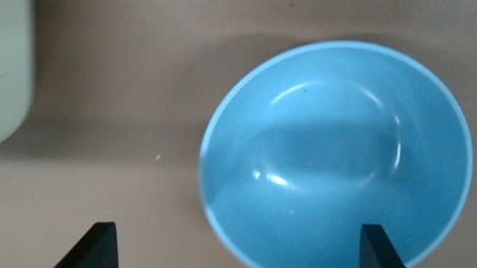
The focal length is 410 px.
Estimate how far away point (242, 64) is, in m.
0.24
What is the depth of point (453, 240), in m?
0.27
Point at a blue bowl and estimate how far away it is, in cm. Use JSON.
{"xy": [340, 136], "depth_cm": 24.5}
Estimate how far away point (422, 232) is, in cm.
22.1
